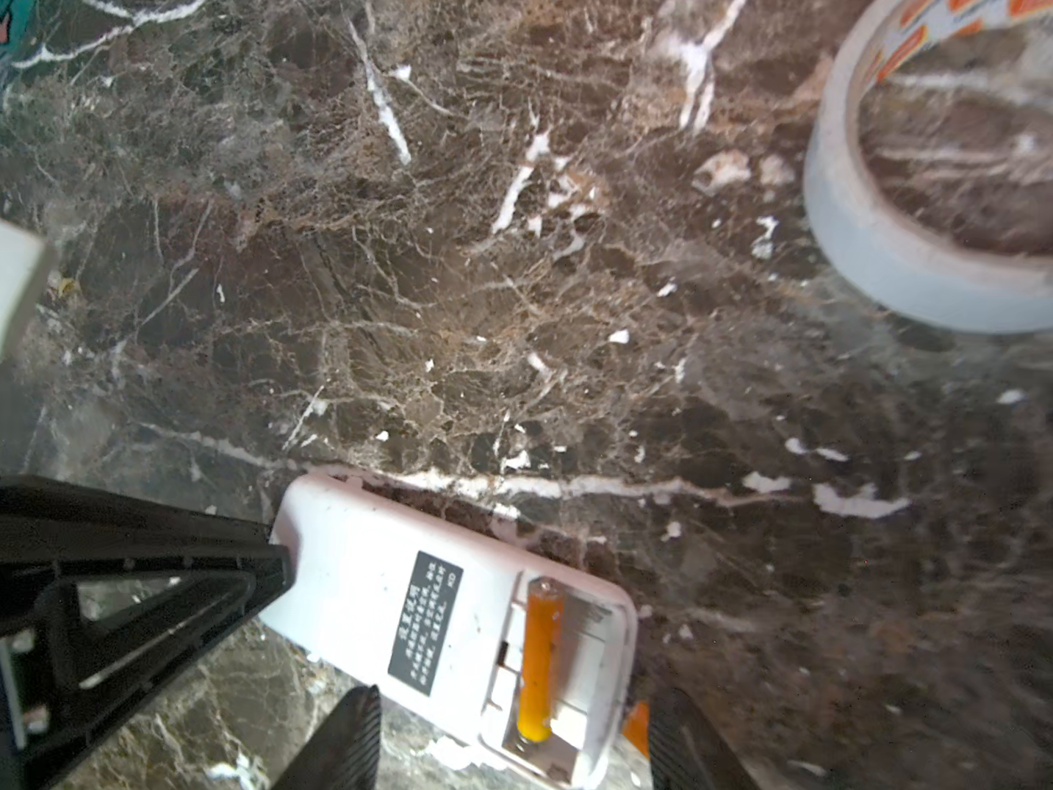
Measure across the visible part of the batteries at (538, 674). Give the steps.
True size ≈ 4.3 cm
Opposite edges: (532, 741), (547, 580)
Size in the image = √((547 − 532)² + (741 − 580)²) = 162 px
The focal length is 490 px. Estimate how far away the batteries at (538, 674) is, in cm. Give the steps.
Distance from the camera = focal length × true size ÷ size in the image = 490 × 4.3 ÷ 162 = 13.0 cm
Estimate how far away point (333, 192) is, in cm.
21.9
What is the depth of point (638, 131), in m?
0.172
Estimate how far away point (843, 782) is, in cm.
12.5
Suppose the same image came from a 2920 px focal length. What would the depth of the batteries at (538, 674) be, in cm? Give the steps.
Distance from the camera = focal length × true size ÷ size in the image = 2920 × 4.3 ÷ 162 = 77.5 cm
